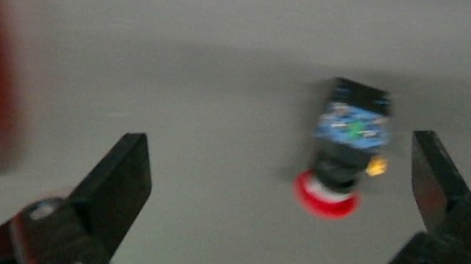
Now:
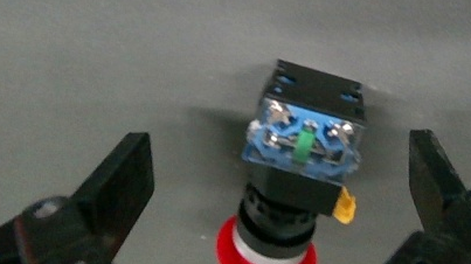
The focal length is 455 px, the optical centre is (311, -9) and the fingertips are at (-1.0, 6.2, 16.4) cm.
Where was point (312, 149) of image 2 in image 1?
[357, 131]
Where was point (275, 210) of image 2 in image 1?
[335, 166]
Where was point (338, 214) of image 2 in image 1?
[373, 168]
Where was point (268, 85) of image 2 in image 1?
[331, 94]
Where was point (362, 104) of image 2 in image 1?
[388, 106]
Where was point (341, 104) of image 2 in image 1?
[376, 106]
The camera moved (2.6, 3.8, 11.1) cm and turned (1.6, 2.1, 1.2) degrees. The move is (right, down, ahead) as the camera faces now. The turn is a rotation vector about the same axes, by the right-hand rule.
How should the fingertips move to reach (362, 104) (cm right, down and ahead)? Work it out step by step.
Match in image 1: (388, 106)
Lens distortion: too large to triangulate
Estimated depth ≈ 15.5 cm
Right of the camera = (x − centre x) × depth / focal length = (362 − 311) × 15.5 / 455 = 1.7 cm
Down from the camera = (y − centre y) × depth / focal length = (104 − (-9)) × 15.5 / 455 = 3.8 cm
From the fingertips = (right, down, depth) − fingertips = (1.7, 3.8, 15.5) − (-1.0, 6.2, 16.4) = (2.7, -2.4, -0.9) cm
Would the fingertips close on that exact spot? no
